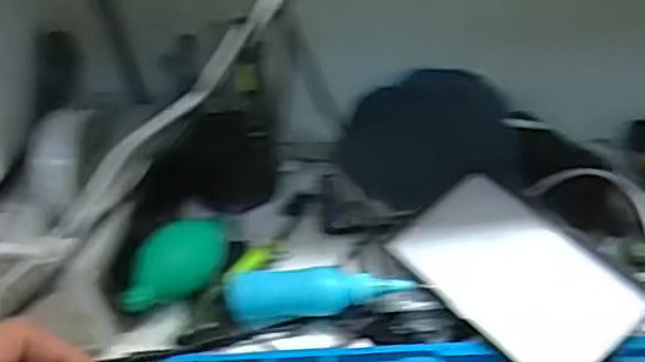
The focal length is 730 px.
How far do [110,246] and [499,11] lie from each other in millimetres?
501

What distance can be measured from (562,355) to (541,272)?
0.07m

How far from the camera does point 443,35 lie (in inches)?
32.31

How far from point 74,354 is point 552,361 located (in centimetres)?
28.9

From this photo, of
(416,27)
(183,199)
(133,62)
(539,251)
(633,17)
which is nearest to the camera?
(539,251)

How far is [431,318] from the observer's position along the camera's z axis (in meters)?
0.52

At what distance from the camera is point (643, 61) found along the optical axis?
0.72m

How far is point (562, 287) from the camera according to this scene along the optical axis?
0.50 meters

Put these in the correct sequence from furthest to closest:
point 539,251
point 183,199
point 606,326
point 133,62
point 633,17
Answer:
1. point 633,17
2. point 183,199
3. point 133,62
4. point 539,251
5. point 606,326

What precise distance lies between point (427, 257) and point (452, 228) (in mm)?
34

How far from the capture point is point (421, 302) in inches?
20.53

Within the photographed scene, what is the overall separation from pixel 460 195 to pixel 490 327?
12.2cm

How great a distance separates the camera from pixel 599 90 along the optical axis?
0.75 meters

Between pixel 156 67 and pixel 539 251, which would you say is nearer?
pixel 539 251

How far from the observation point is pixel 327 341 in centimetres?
51.1

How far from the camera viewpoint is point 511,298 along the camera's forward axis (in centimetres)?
50.4

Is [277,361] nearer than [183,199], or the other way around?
[277,361]

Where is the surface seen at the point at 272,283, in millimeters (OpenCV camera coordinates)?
(-35, 72, 514)

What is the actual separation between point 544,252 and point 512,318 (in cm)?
6.1

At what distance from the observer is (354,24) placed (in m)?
0.84

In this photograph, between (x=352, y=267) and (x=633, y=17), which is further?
(x=633, y=17)

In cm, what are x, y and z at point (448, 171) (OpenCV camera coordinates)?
(11.6, -0.9, 67.0)

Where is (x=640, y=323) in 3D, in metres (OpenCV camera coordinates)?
(0.213, 0.095, 0.470)
